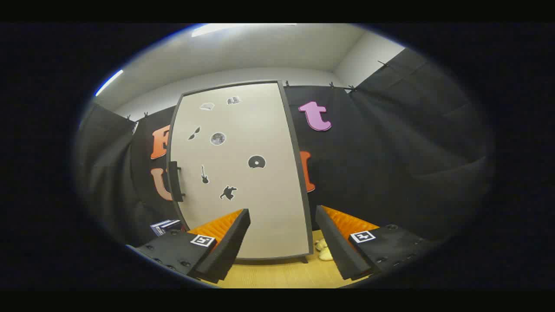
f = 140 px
> Which of point [236, 84] or point [267, 188] is the shorter distance from the camera?
point [267, 188]
> I want to know how far point [262, 135] is from the camera. [cm]
36.3
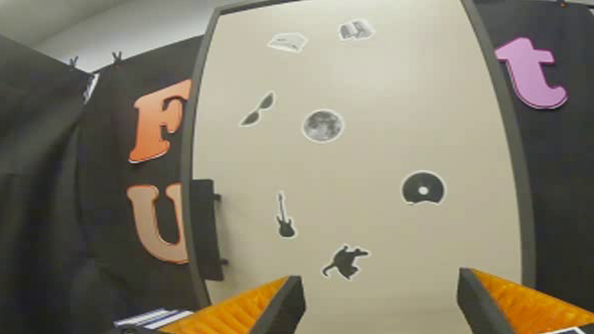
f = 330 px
> Which of point [279, 116] or point [452, 327] is the shorter distance from the camera?
point [452, 327]
> I want to know how far point [356, 222] is from the camera. [cm]
32.0
